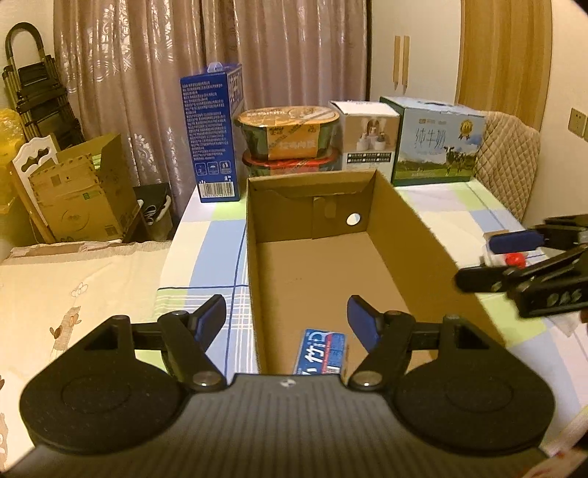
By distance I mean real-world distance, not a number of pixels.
Input: Pixel (102,52) from pixel (451,230), distance? Round it. Answer in a sentence.
Output: It's about 73 inches.
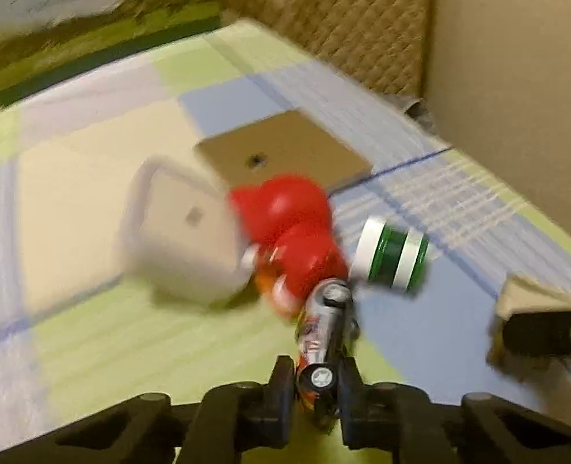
Input: Pixel (44,312) from pixel (182,293), distance? Round it. Answer in a sentence.
Output: It's about 3 inches.
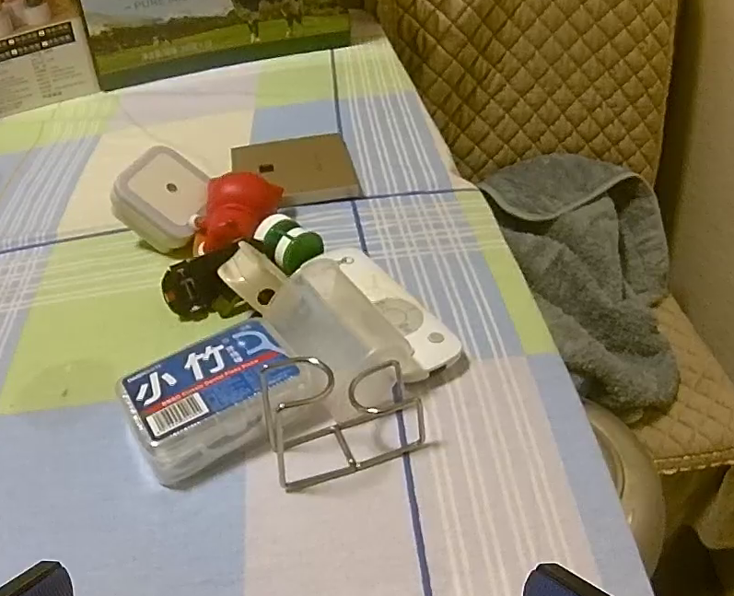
Input: Pixel (637,301) from pixel (133,320), distance? Round it. Answer in a sentence.
Output: It's about 24 inches.
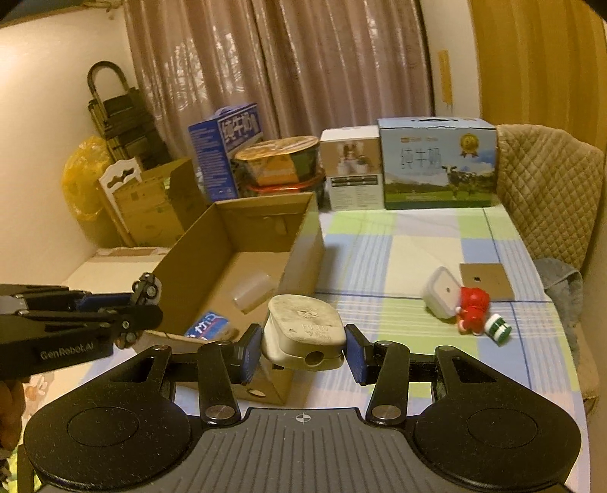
Input: Pixel (123,256) from pixel (169,47), distance? Round it. Answer in a sentence.
Output: It's about 55 inches.
